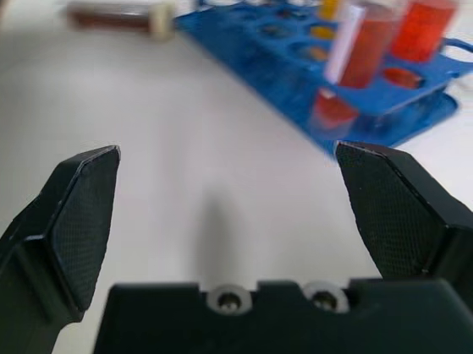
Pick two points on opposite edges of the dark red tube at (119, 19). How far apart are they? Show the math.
True size ≈ 10.3 cm
Edge pixels: (67, 19), (173, 21)
Size in pixels = √((173 - 67)² + (21 - 19)²) = 106 px
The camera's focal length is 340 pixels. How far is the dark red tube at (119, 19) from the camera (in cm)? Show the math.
Depth = focal length · true size / size in pixels = 340 · 10.3 / 106 = 33.0 cm
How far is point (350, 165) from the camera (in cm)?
9.4
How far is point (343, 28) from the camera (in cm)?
18.7
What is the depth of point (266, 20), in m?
0.261
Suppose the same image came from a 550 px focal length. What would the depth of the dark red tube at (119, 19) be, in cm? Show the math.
Depth = focal length · true size / size in pixels = 550 · 10.3 / 106 = 53.4 cm
